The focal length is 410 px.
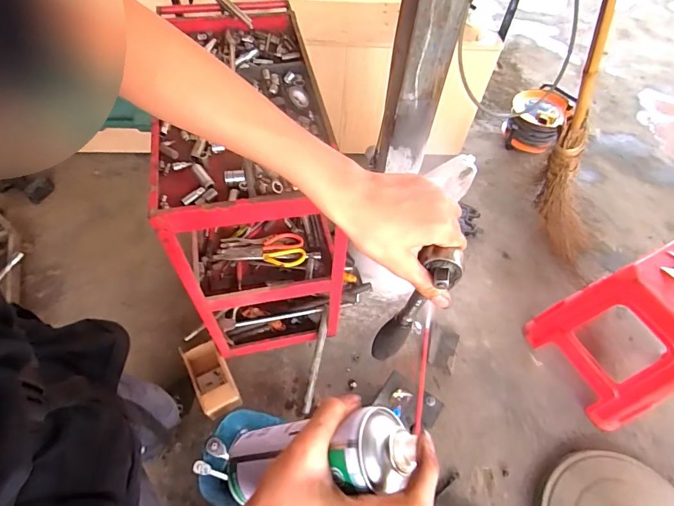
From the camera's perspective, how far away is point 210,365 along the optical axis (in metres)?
1.313

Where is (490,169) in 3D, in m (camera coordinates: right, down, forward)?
(0.712, -0.389, 1.896)

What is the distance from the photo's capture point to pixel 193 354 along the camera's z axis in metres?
1.272

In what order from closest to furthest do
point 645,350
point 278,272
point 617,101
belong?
1. point 278,272
2. point 645,350
3. point 617,101

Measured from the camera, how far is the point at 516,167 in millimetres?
1792

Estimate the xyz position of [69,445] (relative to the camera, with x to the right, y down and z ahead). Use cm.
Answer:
(-23.0, 16.5, 35.0)

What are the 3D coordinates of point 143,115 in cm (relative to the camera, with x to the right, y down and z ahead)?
(-76.9, -54.7, 162.1)

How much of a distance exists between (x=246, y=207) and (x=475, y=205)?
4.094 feet

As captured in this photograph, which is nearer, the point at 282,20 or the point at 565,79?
the point at 282,20

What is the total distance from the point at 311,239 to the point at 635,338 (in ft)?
4.030

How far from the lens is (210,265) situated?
1.076 m

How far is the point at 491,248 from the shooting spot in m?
1.663

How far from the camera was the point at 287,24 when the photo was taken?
110.6cm

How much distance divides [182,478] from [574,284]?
1.522 metres

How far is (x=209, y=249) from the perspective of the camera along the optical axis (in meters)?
1.097

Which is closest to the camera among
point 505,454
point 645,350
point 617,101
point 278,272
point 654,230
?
point 278,272

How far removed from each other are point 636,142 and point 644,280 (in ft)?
4.712

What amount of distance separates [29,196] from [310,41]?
127.2 cm

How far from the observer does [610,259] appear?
1639mm

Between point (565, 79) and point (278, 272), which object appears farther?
point (565, 79)

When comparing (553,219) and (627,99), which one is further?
(627,99)

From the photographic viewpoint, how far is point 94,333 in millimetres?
464

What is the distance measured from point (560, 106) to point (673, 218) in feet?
2.296
